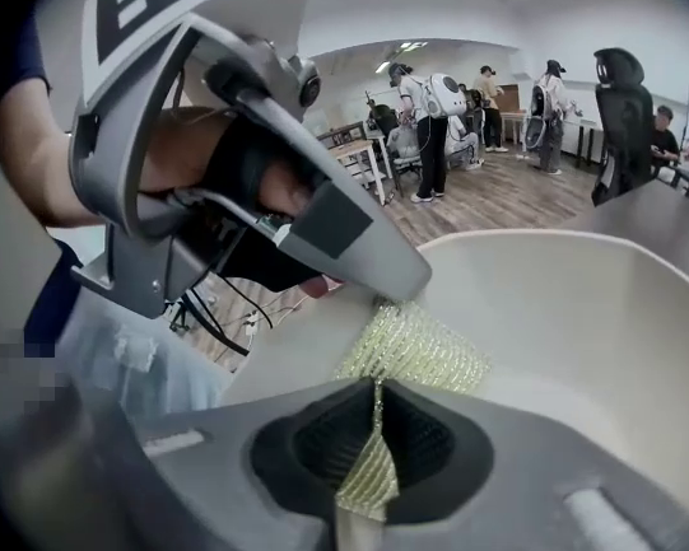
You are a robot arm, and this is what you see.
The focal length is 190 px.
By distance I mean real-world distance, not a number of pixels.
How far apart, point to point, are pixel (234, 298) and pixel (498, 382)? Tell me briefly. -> About 7.8 ft apart.
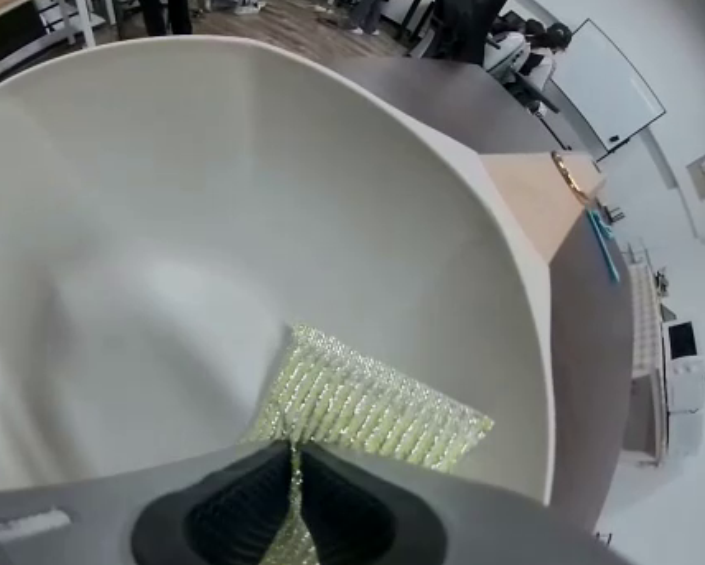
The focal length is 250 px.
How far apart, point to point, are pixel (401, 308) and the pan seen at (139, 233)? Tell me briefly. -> About 0.5 ft apart.
